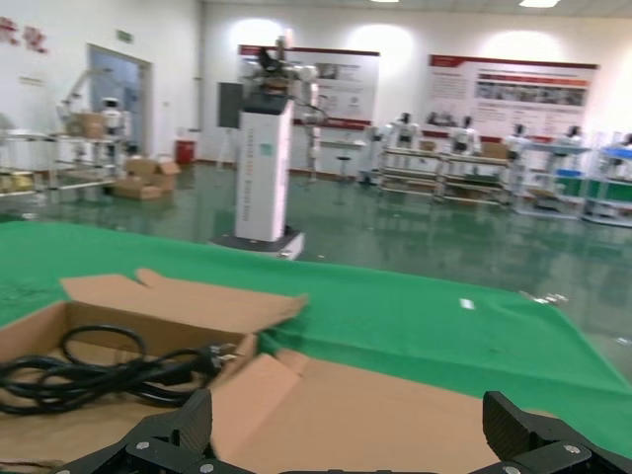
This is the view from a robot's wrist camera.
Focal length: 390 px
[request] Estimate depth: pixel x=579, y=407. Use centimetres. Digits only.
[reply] 43.4
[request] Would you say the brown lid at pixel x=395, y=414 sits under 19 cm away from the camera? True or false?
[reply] false
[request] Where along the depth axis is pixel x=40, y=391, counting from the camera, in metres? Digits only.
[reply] 0.361
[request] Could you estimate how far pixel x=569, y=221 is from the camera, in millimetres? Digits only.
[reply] 5059
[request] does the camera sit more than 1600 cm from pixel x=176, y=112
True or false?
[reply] false
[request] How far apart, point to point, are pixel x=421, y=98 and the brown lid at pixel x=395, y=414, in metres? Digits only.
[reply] 6.349
